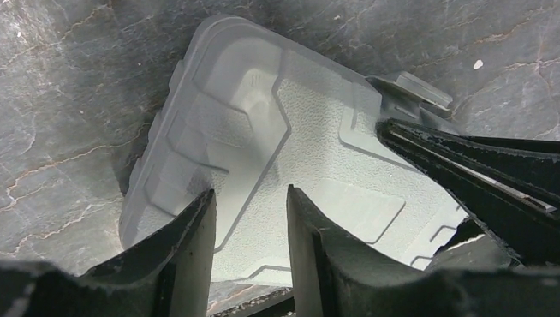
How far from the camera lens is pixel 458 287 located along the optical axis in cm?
3.4

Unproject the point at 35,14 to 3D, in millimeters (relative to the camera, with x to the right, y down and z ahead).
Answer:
(-92, -54, 131)

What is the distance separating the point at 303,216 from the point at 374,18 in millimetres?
127

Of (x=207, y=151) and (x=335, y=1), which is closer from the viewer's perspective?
(x=207, y=151)

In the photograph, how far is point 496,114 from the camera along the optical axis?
0.899 ft

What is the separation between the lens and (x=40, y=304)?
0.031 meters

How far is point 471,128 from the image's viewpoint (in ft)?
0.892

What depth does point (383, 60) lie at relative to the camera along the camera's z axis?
0.207 m

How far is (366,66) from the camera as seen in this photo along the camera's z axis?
0.206 meters

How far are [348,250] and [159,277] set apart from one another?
43 mm

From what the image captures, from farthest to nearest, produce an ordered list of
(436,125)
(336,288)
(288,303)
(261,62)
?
(288,303)
(436,125)
(261,62)
(336,288)

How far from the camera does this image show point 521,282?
35 millimetres

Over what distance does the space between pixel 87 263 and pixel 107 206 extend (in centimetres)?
4.1

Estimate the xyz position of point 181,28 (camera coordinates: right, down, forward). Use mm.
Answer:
(-42, -56, 155)

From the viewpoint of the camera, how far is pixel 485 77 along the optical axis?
0.816ft

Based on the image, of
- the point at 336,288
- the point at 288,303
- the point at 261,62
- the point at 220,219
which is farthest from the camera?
the point at 288,303

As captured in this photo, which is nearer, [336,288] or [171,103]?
[336,288]

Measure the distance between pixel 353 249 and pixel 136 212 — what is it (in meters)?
0.098

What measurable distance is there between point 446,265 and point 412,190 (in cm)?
20.9

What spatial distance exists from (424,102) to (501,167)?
63 millimetres

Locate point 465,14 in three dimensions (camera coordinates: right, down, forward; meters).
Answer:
(0.104, -0.081, 0.213)

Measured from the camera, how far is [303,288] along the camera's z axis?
96 millimetres
